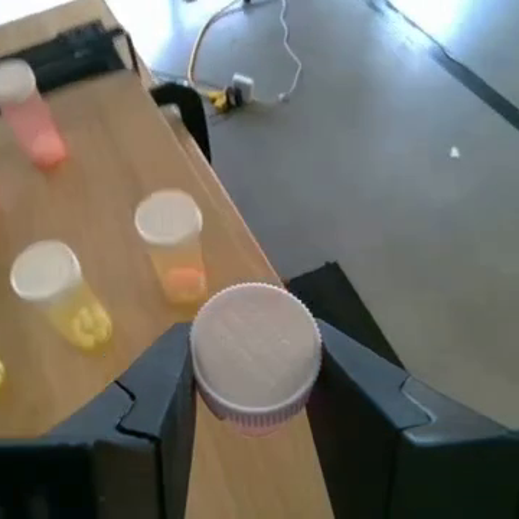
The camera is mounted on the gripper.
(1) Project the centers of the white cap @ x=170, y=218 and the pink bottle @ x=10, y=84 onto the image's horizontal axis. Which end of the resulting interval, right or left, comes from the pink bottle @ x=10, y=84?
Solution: Left.
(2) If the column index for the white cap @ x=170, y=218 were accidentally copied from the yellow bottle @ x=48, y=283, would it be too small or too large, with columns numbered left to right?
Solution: Too small.
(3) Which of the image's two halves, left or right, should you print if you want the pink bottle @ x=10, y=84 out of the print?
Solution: Right.
